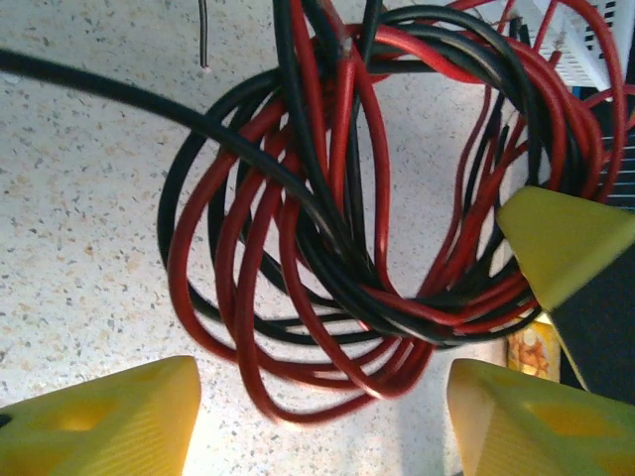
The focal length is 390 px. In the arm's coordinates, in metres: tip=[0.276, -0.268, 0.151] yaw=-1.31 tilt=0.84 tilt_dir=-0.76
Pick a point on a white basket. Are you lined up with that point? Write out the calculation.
White basket: at (580, 66)
Where the gripper would land, going straight down: (137, 290)
Offset right in the picture ≈ 0.316 m
Offset up in the picture ≈ 0.156 m
Picture right, in the arm's axes = (cos(yaw), sin(yaw)) = (cos(-1.31), sin(-1.31)) = (0.258, -0.966)
Picture up, in the arm's axes = (-sin(yaw), cos(yaw)) = (0.966, 0.258)
Move = offset right · picture right + offset up · picture up = 0.316 · (0.258, -0.966) + 0.156 · (0.966, 0.258) = (0.232, -0.265) m
New position = tip + move = (0.276, -0.268) + (0.232, -0.265) = (0.508, -0.533) m
Length of the move = √(0.232² + (-0.265)²) = 0.352 m
Lined up (within 0.02 m)? 0.352 ≥ 0.02, so no
